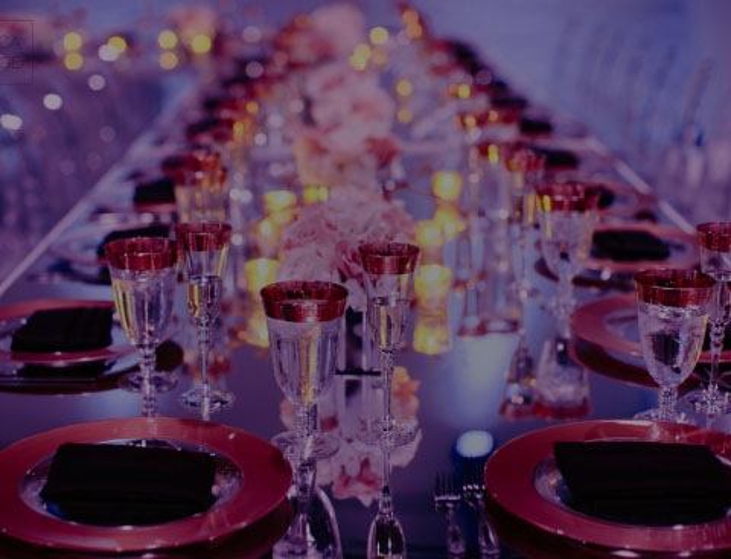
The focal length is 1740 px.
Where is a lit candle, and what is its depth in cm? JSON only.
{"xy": [433, 287], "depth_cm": 231.0}
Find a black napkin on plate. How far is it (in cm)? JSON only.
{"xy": [128, 483], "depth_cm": 163.3}
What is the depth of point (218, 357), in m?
2.14
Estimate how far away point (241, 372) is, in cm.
208.8
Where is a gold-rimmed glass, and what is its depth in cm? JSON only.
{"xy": [204, 302], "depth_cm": 193.8}
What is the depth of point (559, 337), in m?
2.21
